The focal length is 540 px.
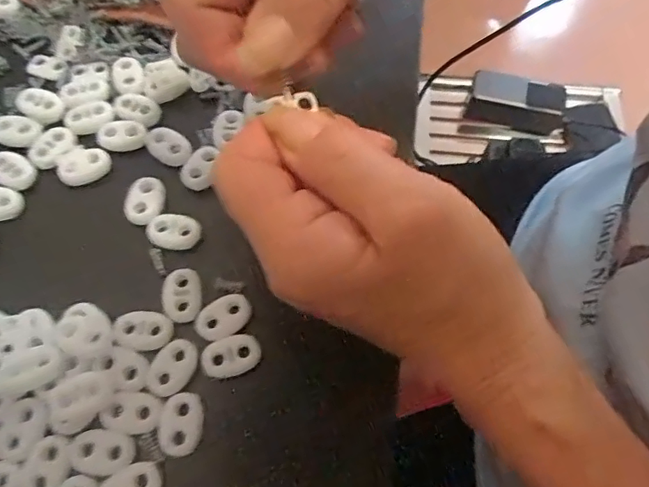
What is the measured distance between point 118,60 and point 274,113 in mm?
133

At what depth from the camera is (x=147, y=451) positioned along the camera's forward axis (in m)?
0.199

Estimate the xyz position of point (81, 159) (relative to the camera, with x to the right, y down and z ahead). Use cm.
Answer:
(-11.2, -3.8, 24.9)

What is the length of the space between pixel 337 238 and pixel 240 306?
0.251 ft

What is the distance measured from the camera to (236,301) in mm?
223

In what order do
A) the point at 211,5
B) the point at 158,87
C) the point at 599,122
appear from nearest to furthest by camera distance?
the point at 211,5, the point at 158,87, the point at 599,122

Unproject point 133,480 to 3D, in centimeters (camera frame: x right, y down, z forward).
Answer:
(-6.8, 8.5, 19.4)

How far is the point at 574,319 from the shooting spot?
0.897 feet

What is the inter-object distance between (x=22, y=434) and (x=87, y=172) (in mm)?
113

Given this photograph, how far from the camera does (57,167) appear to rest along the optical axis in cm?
24.9

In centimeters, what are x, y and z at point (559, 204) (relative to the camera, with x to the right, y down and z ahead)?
(14.5, -2.4, 33.5)

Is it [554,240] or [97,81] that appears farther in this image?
[554,240]

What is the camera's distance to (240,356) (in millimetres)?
213

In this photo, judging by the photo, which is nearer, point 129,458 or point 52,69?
point 129,458

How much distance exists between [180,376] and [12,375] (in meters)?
0.061

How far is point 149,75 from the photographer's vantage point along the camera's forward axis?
27.1 cm

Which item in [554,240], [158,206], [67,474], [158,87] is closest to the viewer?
[67,474]

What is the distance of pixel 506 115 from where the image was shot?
0.766m

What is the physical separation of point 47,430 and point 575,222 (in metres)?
0.287

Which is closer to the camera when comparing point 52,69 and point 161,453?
point 161,453

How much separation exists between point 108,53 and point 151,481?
8.20 inches

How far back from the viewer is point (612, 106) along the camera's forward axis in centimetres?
83.5

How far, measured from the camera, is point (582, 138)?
757 mm
